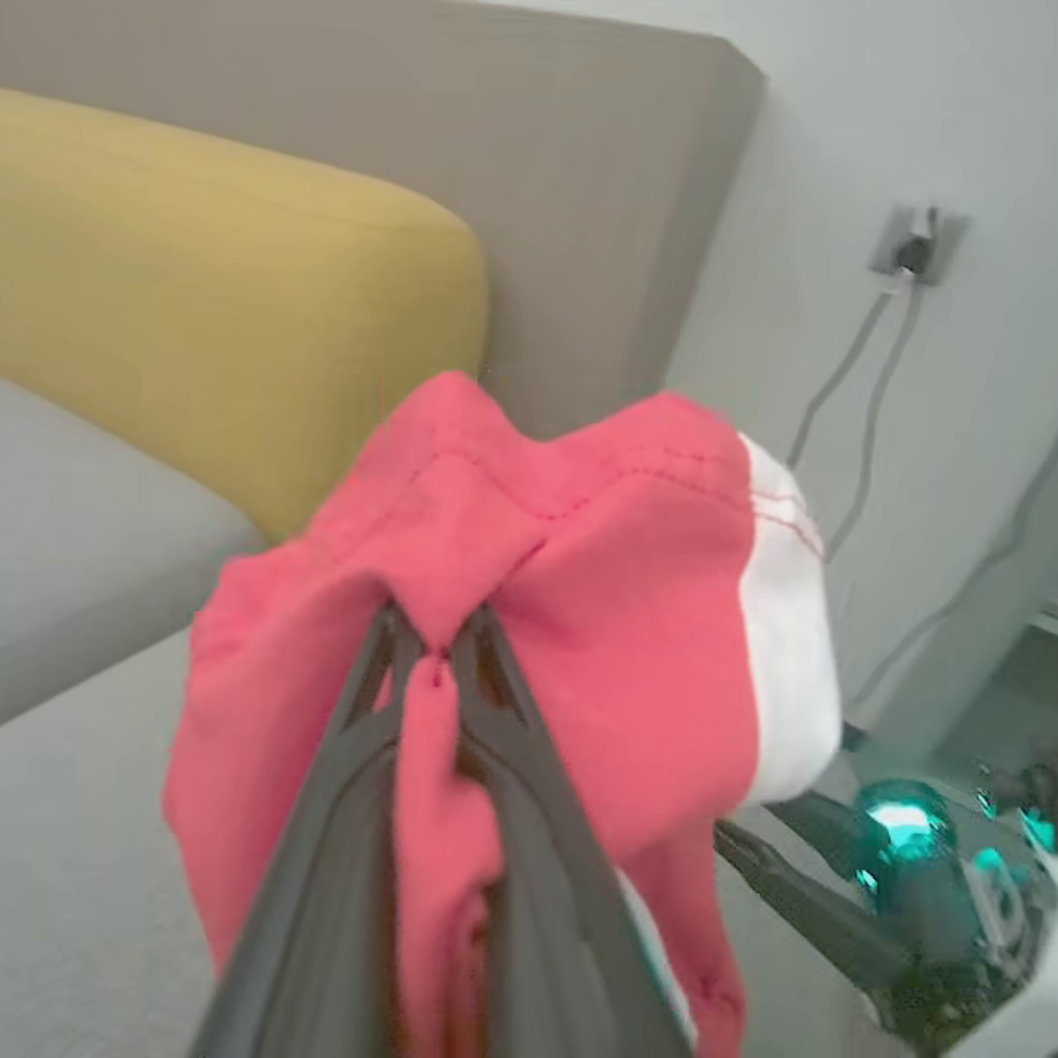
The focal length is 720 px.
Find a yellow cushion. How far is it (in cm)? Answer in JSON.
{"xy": [212, 288], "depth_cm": 75.6}
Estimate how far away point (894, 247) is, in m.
0.867
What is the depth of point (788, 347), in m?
0.973
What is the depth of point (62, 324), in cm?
88.4
